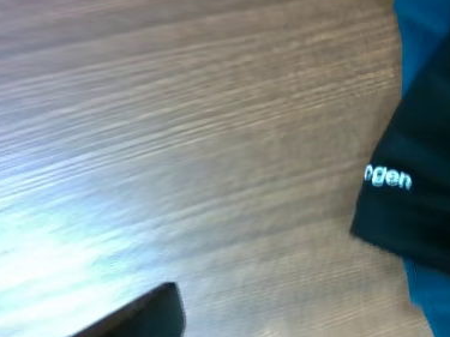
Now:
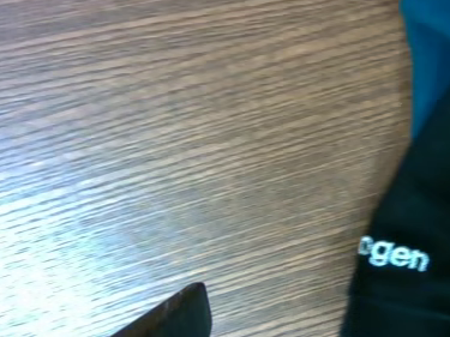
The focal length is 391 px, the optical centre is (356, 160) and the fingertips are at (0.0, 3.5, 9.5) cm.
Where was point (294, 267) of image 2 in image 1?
[319, 189]
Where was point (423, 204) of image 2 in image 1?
[409, 144]
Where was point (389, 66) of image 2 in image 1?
[386, 48]
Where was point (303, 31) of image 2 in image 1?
[325, 24]
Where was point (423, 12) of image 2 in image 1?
[409, 10]
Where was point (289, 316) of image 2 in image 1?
[316, 222]
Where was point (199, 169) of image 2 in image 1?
[253, 120]
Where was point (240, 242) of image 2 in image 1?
[280, 172]
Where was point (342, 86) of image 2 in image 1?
[353, 63]
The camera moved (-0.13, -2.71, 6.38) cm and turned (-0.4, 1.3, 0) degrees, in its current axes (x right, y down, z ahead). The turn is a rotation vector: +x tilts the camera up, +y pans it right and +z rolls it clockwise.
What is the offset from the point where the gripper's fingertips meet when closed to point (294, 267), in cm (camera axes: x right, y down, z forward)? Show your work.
Match in image 1: (319, 189)
Lens distortion: small
Corrected for the turn = (319, 189) rotated by (0.4, -1.3, 0) degrees = (310, 186)
Shift in y = 186 − 267 = -81 px
Pixels from centre = 186 − 160 = 26 px
Depth = (focal length × move down − pixels from centre × move ahead) / shift = (391 × (-2.71) − 26 × 6.38) / (-81) = (-1059.61 − 165.88) / (-81) = -1225.49 / (-81) = 15.1 cm
Right of the camera = (x − centre x) × depth / focal length = (294 − 356) × 15.1 / 391 = -2.4 cm
Down from the camera = (y − centre y) × depth / focal length = (267 − 160) × 15.1 / 391 = 4.1 cm
Offset = (right, down, depth) − fingertips = (-2.4, 4.1, 15.1) − (0.0, 3.5, 9.5) = (-2.4, 0.6, 5.6) cm
Would the fingertips close on that exact spot? no
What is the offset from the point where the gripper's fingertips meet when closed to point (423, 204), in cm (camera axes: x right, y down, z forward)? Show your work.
Match in image 1: (409, 144)
Lens distortion: small
Corrected for the turn = (409, 144) rotated by (0.4, -1.3, 0) degrees = (400, 141)
Shift in y = 141 − 204 = -63 px
Pixels from centre = 141 − 160 = -19 px
Depth = (focal length × move down − pixels from centre × move ahead) / shift = (391 × (-2.71) − (-19) × 6.38) / (-63) = (-1059.61 − (-121.22)) / (-63) = -938.39 / (-63) = 14.9 cm
Right of the camera = (x − centre x) × depth / focal length = (423 − 356) × 14.9 / 391 = 2.6 cm
Down from the camera = (y − centre y) × depth / focal length = (204 − 160) × 14.9 / 391 = 1.7 cm
Offset = (right, down, depth) − fingertips = (2.6, 1.7, 14.9) − (0.0, 3.5, 9.5) = (2.6, -1.8, 5.4) cm
Would the fingertips close on that exact spot? no
